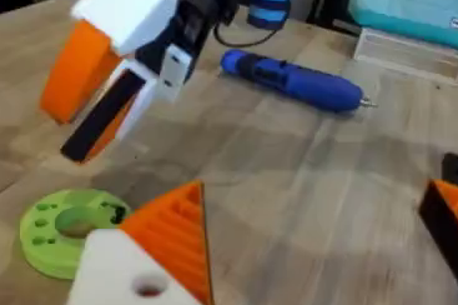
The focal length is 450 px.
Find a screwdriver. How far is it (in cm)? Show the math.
Location: (321, 89)
Endpoints: (220, 62), (374, 105)
Apparent size = sqrt((374 - 220)**2 + (105 - 62)**2) = 160 px
True size ~ 23.9 cm
Depth = focal length * true size / apparent size = 450 * 23.9 / 160 = 67.2 cm
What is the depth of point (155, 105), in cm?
57.8
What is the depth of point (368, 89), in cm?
72.6
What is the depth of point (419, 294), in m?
0.385
